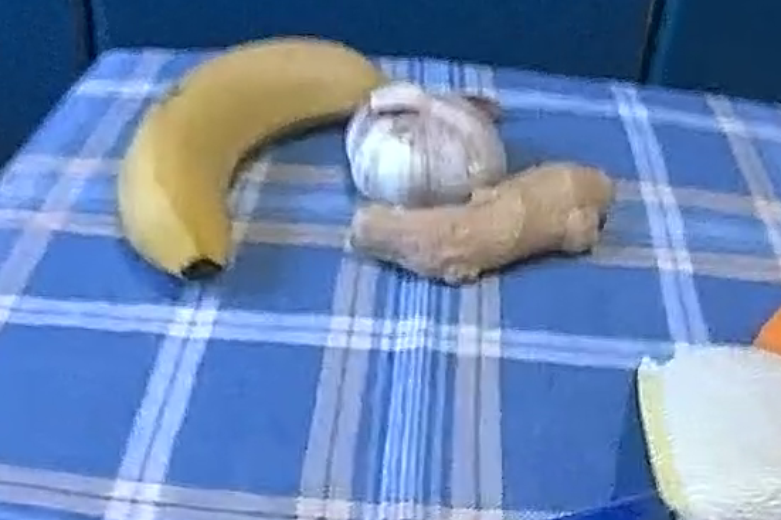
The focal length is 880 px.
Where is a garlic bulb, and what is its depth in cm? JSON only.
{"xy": [421, 146], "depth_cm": 28.6}
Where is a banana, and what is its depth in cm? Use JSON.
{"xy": [248, 95], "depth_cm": 30.6}
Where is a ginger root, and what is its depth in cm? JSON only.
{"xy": [556, 204], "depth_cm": 28.0}
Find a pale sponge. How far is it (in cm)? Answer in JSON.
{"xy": [760, 479], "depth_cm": 17.3}
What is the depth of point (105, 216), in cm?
29.4
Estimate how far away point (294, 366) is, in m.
0.246
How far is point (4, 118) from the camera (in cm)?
51.1
